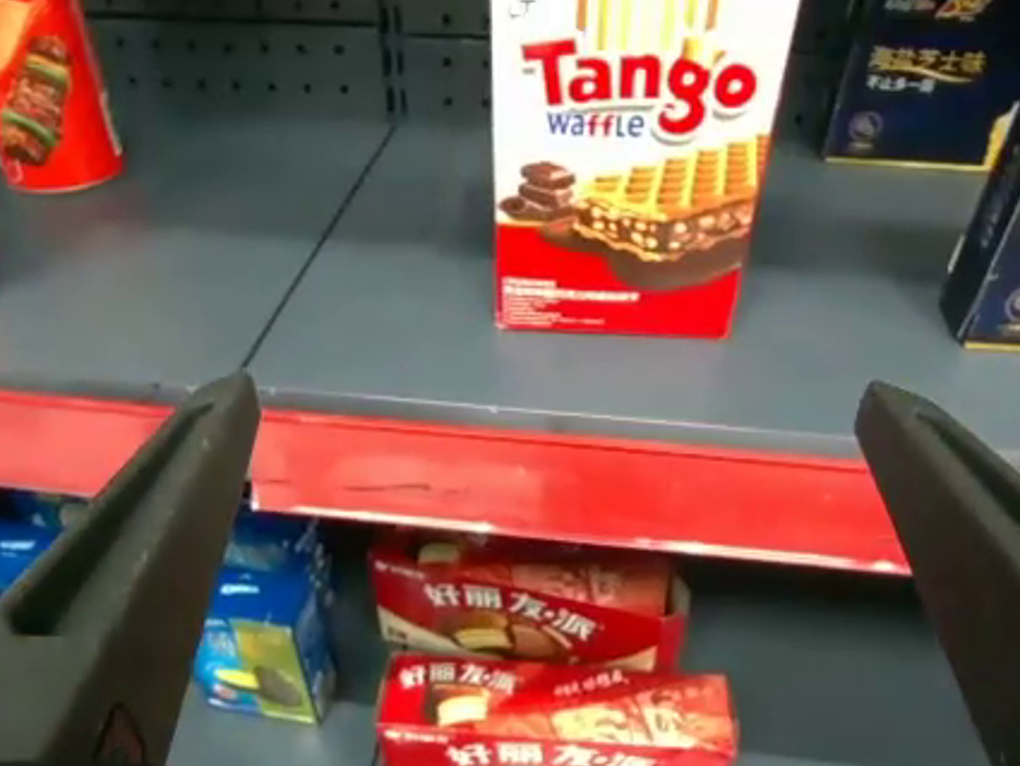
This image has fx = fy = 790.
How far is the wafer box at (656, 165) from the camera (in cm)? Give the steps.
Real size ≈ 9.9 cm
Endpoints: (495, 165), (766, 165)
Apparent size = 766 - 495 = 271 px
Distance from the camera = focal length × real size / apparent size = 790 × 9.9 / 271 = 28.9 cm
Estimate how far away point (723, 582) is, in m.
0.729
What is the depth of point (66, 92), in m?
0.419
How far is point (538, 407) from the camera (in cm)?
30.3
